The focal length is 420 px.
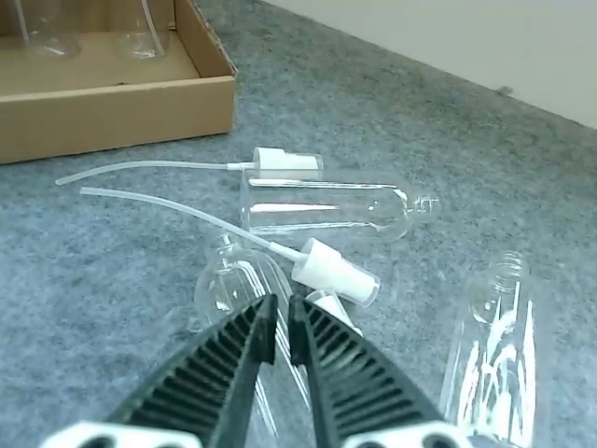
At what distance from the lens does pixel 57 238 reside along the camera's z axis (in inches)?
8.37

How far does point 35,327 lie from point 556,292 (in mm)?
273

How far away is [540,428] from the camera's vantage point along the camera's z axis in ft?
0.637

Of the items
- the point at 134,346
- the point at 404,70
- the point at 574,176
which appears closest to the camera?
the point at 134,346

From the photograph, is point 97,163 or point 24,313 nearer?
point 24,313

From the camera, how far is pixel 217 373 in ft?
0.303

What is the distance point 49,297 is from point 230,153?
13.4 cm

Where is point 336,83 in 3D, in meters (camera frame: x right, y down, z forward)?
(0.023, -0.119, 0.355)

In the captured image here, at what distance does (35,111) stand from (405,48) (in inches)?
12.76

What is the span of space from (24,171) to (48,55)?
12.1cm

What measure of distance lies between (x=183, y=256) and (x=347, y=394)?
152mm

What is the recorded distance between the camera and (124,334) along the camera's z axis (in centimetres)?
18.8

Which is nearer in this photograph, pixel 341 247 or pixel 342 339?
pixel 342 339

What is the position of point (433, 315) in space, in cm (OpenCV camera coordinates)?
(6.6, 4.8, 22.4)

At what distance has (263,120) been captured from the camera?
1.001ft

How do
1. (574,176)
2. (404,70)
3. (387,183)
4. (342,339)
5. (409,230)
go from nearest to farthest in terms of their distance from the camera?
(342,339)
(409,230)
(387,183)
(574,176)
(404,70)

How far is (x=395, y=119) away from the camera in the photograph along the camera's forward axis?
1.107ft

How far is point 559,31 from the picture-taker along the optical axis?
0.349 meters

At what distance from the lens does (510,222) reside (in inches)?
11.11

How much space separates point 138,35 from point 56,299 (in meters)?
0.242

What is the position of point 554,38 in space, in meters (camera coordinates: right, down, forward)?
(0.207, -0.156, 0.354)

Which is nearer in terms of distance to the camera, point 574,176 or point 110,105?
point 110,105

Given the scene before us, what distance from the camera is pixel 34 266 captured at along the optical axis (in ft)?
0.658
